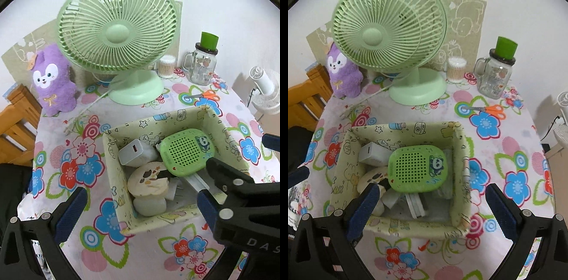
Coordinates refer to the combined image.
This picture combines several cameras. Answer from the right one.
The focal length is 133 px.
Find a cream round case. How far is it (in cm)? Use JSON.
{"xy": [373, 178], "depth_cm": 21.1}
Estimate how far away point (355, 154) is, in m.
0.212
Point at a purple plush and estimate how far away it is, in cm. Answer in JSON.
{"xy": [344, 73], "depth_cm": 28.9}
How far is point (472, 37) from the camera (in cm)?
29.2
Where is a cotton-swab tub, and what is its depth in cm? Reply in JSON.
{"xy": [456, 70], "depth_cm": 33.7}
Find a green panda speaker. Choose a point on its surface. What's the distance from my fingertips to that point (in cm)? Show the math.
Where the fingertips would meet: pixel (433, 184), depth ~ 12.9 cm
Green panda speaker: pixel (417, 171), depth ~ 19.0 cm
Ahead = object depth - fingertip depth = 19.0 - 12.9 = 6.1 cm
Right of the fingertips ~ -2.3 cm
Down from the fingertips ~ -0.2 cm
Total distance = sqrt(ahead**2 + right**2 + down**2) = sqrt(6.1**2 + (-2.3)**2 + (-0.2)**2) = 6.5 cm
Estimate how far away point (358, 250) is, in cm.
18.3
